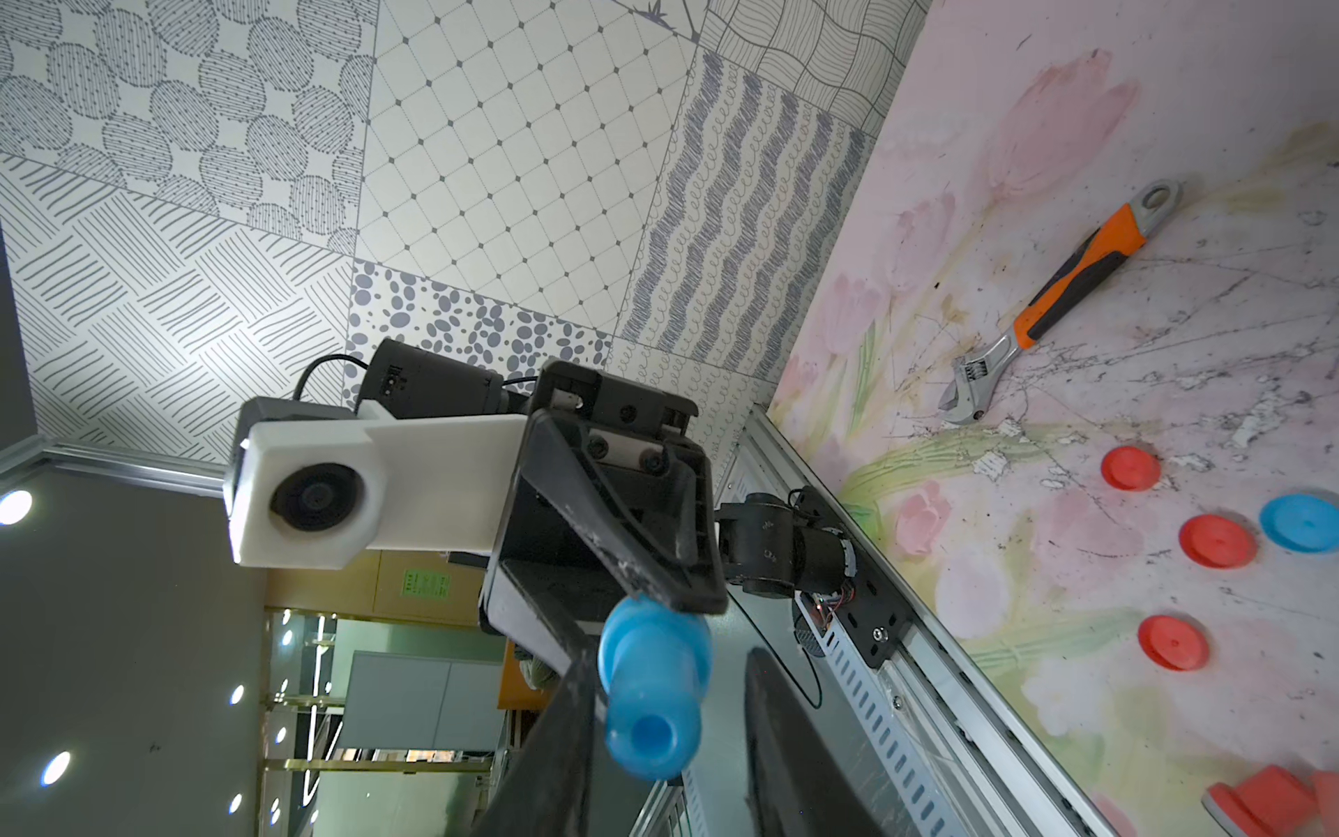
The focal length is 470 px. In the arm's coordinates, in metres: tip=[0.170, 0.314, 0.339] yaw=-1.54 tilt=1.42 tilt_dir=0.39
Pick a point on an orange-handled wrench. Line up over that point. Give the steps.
Orange-handled wrench: at (1064, 289)
Going straight down, the gripper lands at: (666, 676)
Offset right in the image ≈ 0.024 m
Offset up in the image ≈ 0.262 m
Image right, in the arm's axes = (cos(yaw), sin(yaw)) = (cos(-1.54), sin(-1.54)) = (0.031, -1.000)
Image up, in the arm's axes = (-sin(yaw), cos(yaw)) = (1.000, 0.031)
Move = offset right × image right + offset up × image up = 0.024 × (0.031, -1.000) + 0.262 × (1.000, 0.031) = (0.263, -0.016) m
New position = tip + move = (0.170, 0.314) + (0.263, -0.016) = (0.433, 0.298) m
Distance to move = √(0.263² + (-0.016)²) = 0.263 m
Lined up before the move (within 0.02 m)? 0.263 ≥ 0.02, so no
